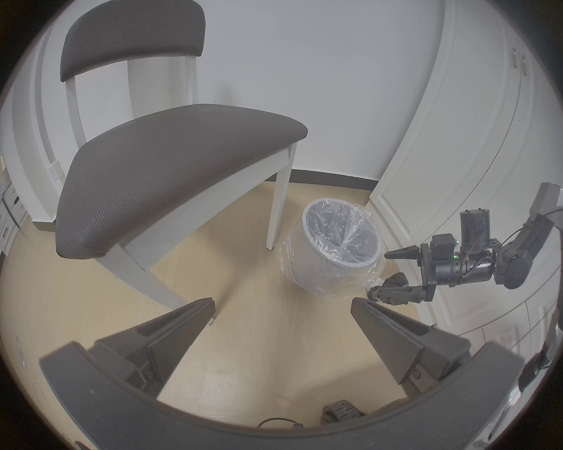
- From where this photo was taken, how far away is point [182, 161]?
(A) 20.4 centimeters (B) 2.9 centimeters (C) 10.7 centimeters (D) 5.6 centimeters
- C
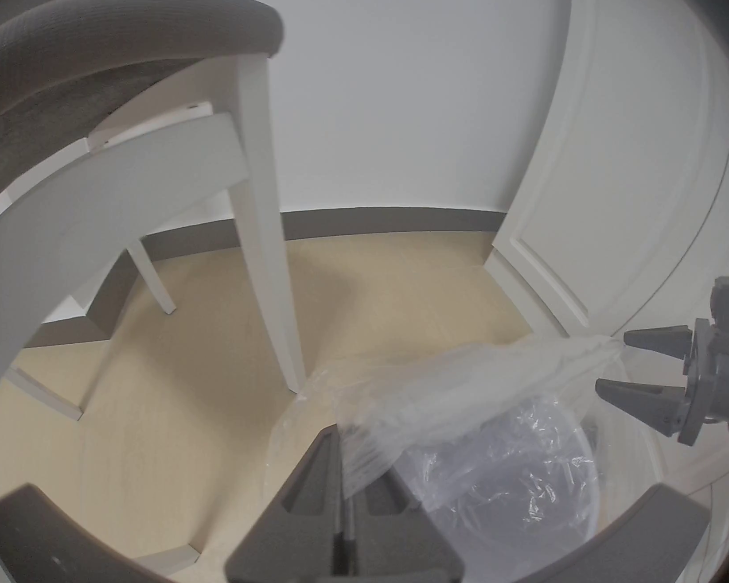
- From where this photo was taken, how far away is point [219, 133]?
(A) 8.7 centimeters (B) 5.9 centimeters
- A
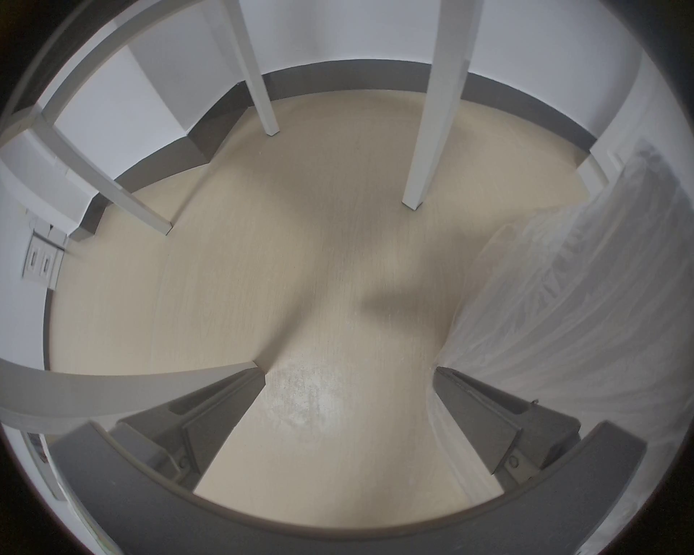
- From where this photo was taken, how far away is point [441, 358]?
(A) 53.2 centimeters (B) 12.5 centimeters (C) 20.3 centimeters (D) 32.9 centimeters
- C
